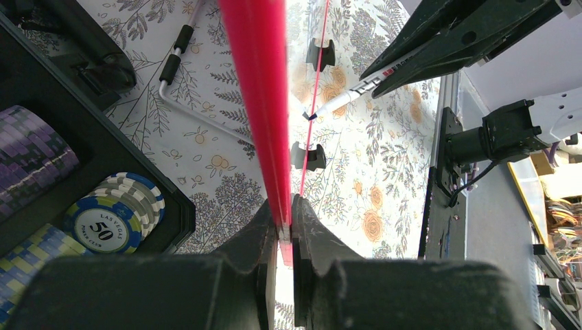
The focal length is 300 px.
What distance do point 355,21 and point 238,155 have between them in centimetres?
33.5

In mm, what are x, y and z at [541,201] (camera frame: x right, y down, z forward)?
(794, 107, 931)

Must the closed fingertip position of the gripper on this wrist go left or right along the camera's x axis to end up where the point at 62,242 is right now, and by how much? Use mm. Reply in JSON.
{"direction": "left", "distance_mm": 103}

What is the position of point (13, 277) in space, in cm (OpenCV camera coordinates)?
(-11.6, 4.5, 12.1)

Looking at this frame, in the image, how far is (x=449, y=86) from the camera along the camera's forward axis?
2.193 ft

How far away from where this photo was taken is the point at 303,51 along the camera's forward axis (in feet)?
1.20

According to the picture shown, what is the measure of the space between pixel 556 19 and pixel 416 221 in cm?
56.7

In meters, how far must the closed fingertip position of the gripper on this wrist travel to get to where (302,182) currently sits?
0.17

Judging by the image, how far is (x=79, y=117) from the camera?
0.16 metres

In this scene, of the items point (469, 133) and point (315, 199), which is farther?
point (469, 133)

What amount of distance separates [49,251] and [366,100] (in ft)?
1.32

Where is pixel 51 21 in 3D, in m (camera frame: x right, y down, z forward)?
(-0.158, -0.096, 0.191)

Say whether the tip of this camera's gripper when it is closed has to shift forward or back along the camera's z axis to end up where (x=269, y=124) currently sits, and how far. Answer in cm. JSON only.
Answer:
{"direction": "back", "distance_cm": 9.2}

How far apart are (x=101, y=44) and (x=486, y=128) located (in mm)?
565

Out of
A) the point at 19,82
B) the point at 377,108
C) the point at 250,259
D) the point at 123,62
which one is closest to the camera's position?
the point at 250,259

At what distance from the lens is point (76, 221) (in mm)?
152

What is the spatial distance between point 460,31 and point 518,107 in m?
0.38

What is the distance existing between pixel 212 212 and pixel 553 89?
903 mm

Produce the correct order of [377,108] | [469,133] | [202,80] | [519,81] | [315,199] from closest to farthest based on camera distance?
[202,80] → [315,199] → [377,108] → [469,133] → [519,81]

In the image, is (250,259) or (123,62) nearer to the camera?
(250,259)

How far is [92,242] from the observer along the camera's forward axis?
157mm

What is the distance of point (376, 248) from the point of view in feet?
1.23

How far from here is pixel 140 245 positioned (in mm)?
168

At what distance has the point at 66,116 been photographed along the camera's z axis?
15.7 centimetres

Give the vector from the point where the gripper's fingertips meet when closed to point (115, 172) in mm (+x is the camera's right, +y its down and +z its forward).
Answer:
(-98, -16, 17)

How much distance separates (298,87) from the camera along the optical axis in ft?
1.15

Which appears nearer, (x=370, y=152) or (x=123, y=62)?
(x=123, y=62)
